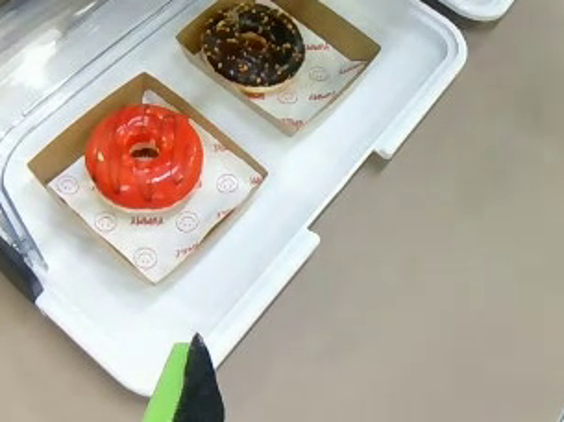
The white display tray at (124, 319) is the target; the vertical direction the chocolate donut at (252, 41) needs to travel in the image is down.
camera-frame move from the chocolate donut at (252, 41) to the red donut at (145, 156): 7.5 centimetres left, 10.2 centimetres down and 8.3 centimetres back
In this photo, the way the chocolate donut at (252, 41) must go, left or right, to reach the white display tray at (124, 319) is left.
